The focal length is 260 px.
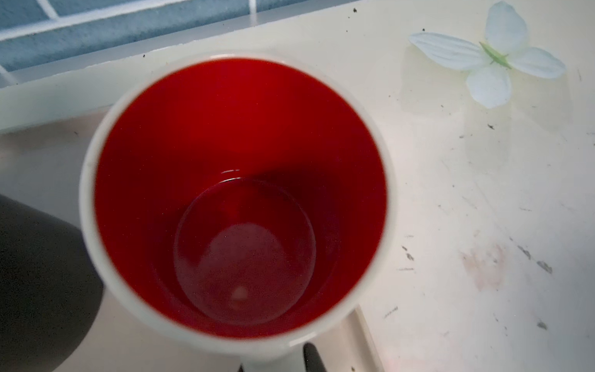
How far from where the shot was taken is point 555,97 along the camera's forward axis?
0.700 feet

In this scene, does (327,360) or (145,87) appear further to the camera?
(327,360)

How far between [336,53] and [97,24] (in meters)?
0.192

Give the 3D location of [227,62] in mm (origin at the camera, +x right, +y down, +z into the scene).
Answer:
(-22, -35, 81)

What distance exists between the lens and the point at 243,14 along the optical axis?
248 millimetres

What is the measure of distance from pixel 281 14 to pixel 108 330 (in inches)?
10.21

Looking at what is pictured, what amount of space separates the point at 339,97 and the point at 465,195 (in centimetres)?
13.5

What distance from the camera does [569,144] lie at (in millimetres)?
198

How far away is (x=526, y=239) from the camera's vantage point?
0.167 meters

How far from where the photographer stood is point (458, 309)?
14.7 cm

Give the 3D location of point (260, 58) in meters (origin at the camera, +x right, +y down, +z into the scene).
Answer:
(-0.012, -0.037, 0.083)

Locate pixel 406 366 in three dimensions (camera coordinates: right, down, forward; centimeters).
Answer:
(5.6, 8.7, 13.3)

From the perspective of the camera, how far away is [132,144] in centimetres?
7.3

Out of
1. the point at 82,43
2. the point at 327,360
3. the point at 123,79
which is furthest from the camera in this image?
the point at 82,43

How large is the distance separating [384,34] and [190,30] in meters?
0.165

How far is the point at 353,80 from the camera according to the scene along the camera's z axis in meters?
0.205

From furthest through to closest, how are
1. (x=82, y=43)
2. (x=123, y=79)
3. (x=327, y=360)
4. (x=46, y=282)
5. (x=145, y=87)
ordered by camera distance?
(x=82, y=43) > (x=123, y=79) > (x=327, y=360) > (x=46, y=282) > (x=145, y=87)

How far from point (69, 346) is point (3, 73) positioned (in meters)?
0.228

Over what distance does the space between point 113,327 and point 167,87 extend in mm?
120

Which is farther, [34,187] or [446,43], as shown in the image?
[446,43]

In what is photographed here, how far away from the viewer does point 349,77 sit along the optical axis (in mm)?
206

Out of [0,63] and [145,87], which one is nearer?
[145,87]

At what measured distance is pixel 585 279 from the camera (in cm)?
16.0
